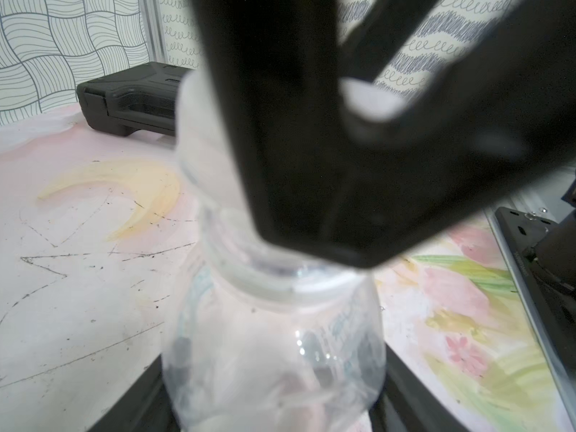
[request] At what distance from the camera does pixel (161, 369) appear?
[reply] 7.3 centimetres
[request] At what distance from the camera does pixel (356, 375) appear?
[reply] 6.8 centimetres
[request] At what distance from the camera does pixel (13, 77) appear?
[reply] 36.7 centimetres
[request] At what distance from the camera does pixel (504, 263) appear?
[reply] 28.7 centimetres
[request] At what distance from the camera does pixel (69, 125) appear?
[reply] 37.3 centimetres
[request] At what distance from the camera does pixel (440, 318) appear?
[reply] 22.5 centimetres
